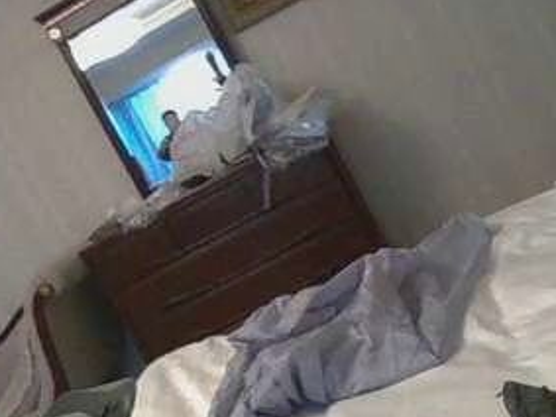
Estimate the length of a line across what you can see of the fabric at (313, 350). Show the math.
True span ≈ 47.7 cm
Edges: (216, 396), (478, 274)
Apparent span = √((478 - 216)² + (396 - 274)²) = 289 px
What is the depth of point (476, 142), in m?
3.548
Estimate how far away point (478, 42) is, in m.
3.470
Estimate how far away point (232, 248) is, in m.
3.204
